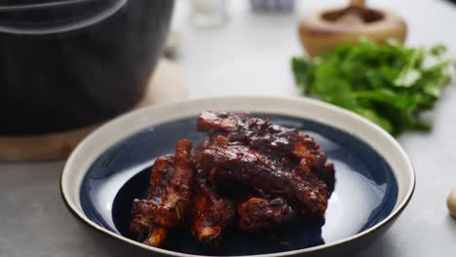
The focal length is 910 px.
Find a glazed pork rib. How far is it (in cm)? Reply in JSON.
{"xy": [269, 141], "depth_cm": 71.4}
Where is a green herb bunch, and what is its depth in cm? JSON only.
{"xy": [378, 81], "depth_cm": 91.0}
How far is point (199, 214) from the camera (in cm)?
67.7
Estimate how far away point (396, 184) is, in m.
0.709
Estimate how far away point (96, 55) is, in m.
0.814
